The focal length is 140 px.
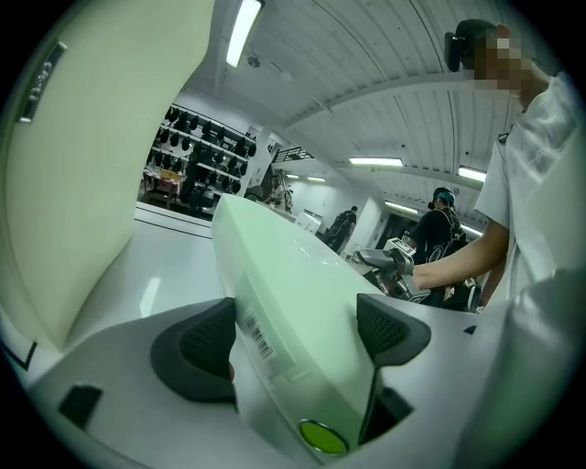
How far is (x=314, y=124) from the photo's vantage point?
8.893 ft

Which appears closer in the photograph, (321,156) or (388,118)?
(388,118)

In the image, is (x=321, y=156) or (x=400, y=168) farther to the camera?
(x=321, y=156)

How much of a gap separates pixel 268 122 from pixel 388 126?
2.670m

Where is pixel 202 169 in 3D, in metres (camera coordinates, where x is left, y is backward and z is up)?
(1.776, -2.264, 1.182)

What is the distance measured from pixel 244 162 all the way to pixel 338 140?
2290 mm

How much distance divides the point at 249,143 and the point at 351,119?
2.040 m

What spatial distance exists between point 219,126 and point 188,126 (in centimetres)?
59.5

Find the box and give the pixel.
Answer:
[283, 275]

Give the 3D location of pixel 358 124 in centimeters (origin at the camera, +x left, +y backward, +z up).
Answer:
(-120.3, -210.0, 202.5)

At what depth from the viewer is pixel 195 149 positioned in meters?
1.943

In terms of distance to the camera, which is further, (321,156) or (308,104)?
(321,156)

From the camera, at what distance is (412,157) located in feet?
6.869

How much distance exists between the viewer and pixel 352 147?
2983 millimetres

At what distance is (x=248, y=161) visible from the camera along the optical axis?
2726 mm

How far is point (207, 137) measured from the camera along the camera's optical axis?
207.3 centimetres

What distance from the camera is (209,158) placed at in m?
2.203

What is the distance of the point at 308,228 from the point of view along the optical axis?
19.39 inches
